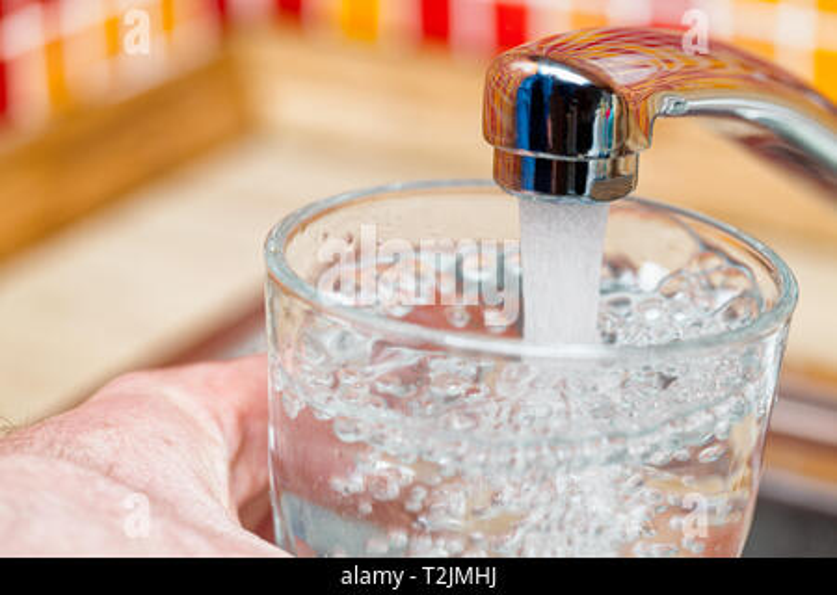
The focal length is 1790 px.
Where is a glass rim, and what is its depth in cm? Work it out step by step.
Location: (499, 343)
Endpoints: (268, 264), (789, 317)
Size in the image = sqrt((789 - 268)**2 + (317 - 264)**2) = 524 px
Real size ~ 8.2 cm
Depth = focal length * real size / size in the image = 1790 * 8.2 / 524 = 28.0 cm
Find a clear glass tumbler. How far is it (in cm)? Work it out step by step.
Location: (504, 404)
Endpoints: (270, 370), (772, 393)
Size in the image = sqrt((772 - 270)**2 + (393 - 370)**2) = 503 px
Real size ~ 7.9 cm
Depth = focal length * real size / size in the image = 1790 * 7.9 / 503 = 28.1 cm
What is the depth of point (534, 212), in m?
0.29
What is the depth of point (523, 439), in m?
0.27
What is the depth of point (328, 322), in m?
0.28
